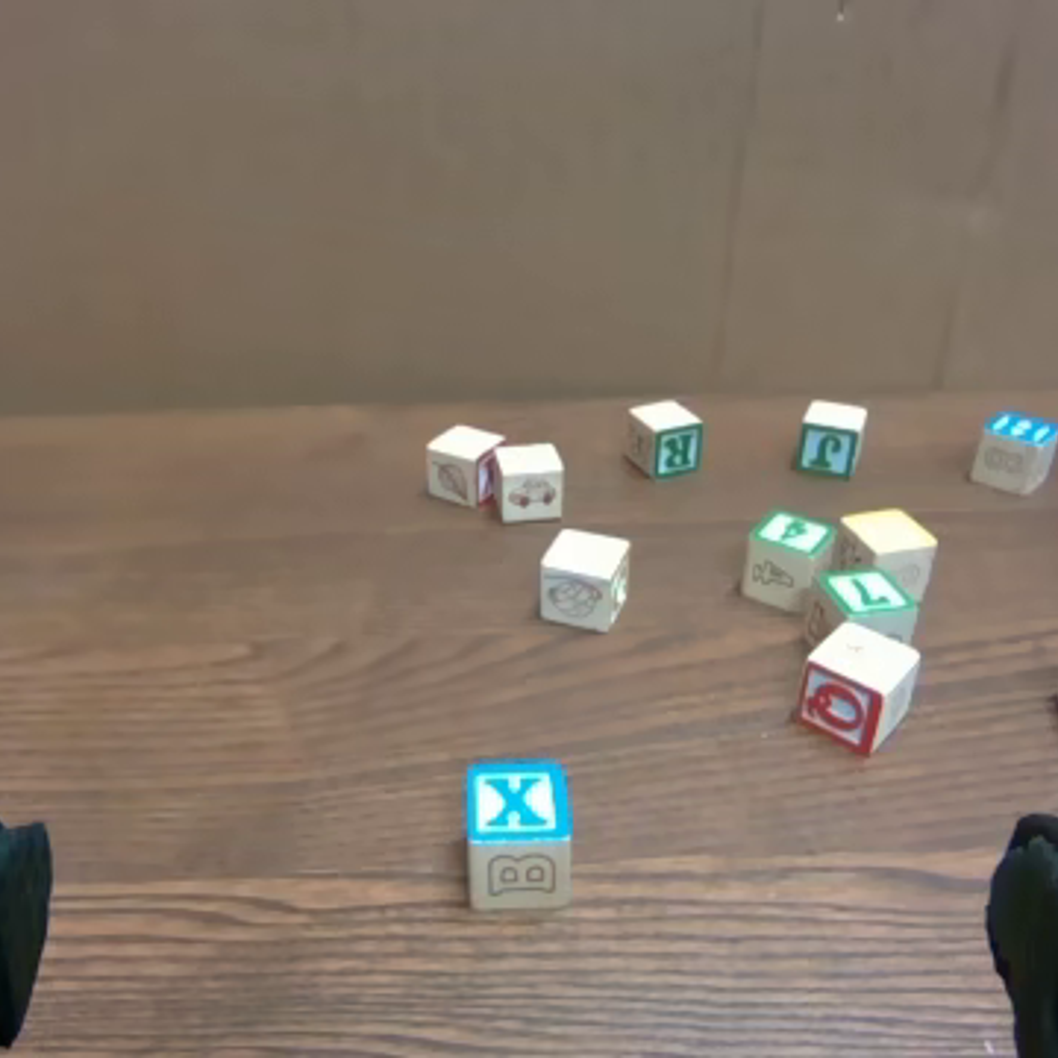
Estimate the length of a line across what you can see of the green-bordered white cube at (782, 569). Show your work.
Physical span ≈ 3.9 cm
Opposite edges: (771, 602), (800, 516)
Span in pixels = √((800 − 771)² + (602 − 516)²) = 91 px
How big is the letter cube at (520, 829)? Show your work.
Physical span ≈ 4.2 cm
Opposite edges: (520, 762), (520, 906)
Span in pixels = 906 − 762 = 144 px
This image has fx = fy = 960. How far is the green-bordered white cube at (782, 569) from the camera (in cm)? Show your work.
Depth = focal length × physical span ÷ span in pixels = 960 × 3.9 ÷ 91 = 41.1 cm
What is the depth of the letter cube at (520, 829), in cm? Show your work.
Depth = focal length × physical span ÷ span in pixels = 960 × 4.2 ÷ 144 = 28.0 cm
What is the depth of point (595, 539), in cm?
40.2
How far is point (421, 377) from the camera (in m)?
0.618
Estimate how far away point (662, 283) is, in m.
0.585
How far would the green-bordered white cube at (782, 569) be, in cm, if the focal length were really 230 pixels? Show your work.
Depth = focal length × physical span ÷ span in pixels = 230 × 3.9 ÷ 91 = 9.9 cm
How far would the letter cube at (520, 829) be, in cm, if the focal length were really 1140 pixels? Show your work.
Depth = focal length × physical span ÷ span in pixels = 1140 × 4.2 ÷ 144 = 33.2 cm
